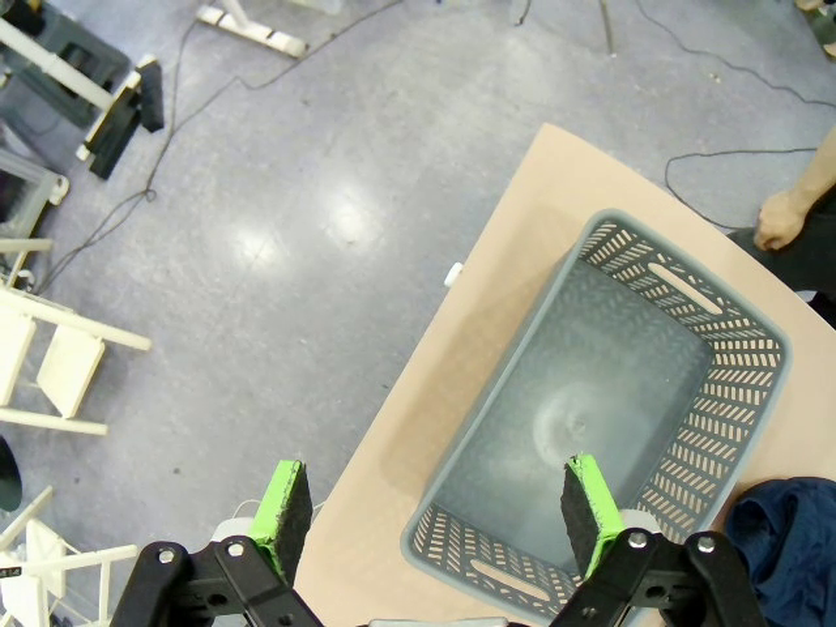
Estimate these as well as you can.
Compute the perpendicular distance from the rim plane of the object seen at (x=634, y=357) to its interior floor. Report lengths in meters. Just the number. 0.121
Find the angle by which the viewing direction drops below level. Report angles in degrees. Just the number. 86
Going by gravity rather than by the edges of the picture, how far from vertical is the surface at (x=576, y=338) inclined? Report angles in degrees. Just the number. 89
